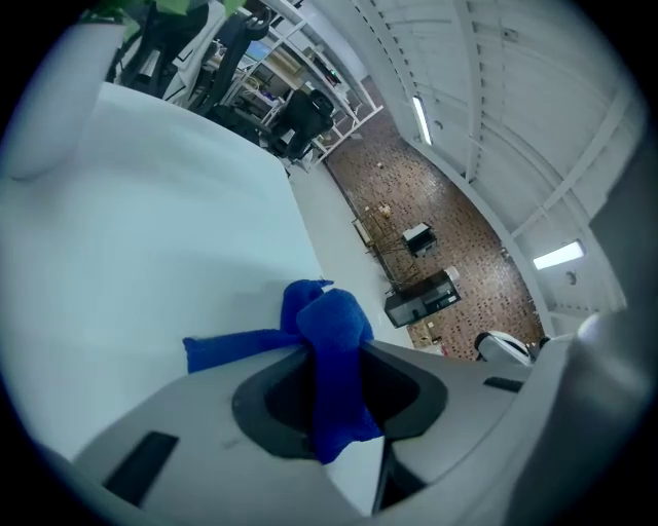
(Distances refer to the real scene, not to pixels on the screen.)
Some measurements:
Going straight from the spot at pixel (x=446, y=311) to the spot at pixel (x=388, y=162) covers 3.94 m.
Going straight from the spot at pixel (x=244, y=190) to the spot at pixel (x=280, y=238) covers 0.07 m.
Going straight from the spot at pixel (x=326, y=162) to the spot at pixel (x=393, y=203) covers 2.76 m.
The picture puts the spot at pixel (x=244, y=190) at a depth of 0.14 m.
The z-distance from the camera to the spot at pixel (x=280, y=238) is 0.15 m.
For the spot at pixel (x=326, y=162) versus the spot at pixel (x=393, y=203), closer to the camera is the spot at pixel (x=393, y=203).
